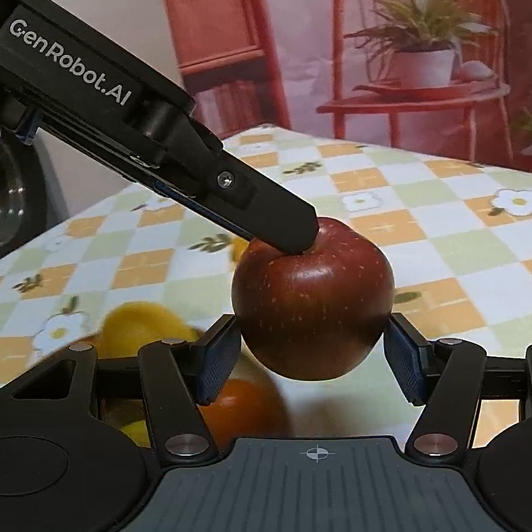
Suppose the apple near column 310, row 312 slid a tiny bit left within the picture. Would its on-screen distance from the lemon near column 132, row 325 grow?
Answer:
No
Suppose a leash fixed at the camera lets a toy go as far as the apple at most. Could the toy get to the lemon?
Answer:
No
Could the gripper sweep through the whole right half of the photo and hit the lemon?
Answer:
No
